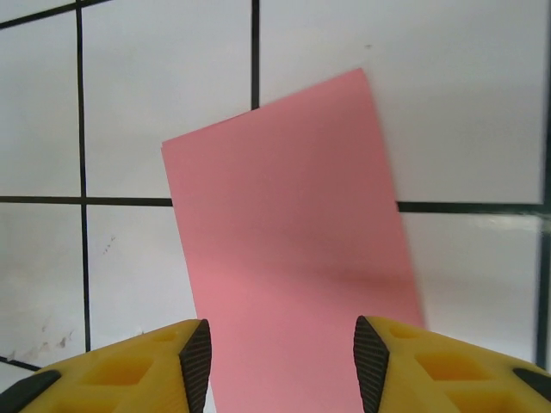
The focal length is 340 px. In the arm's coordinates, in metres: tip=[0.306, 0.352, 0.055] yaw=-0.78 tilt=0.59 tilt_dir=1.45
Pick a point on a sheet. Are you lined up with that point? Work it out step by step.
Sheet: pixel (284, 216)
Spot straight below the gripper: (323, 297)
Gap right in the picture ≈ -0.015 m
Gap up in the picture ≈ 0.031 m
Picture right, in the arm's axes = (cos(yaw), sin(yaw)) = (cos(-0.78), sin(-0.78)) = (0.711, -0.703)
Picture up, in the arm's axes = (-sin(yaw), cos(yaw)) = (0.703, 0.711)
Move = gap right × picture right + gap up × picture up = -0.015 × (0.711, -0.703) + 0.031 × (0.703, 0.711) = (0.011, 0.033) m
New position = tip + move = (0.306, 0.352) + (0.011, 0.033) = (0.317, 0.385) m
Distance to move = √(0.011² + 0.033²) = 0.035 m
Lined up (within 0.02 m)? 0.035 ≥ 0.02, so no
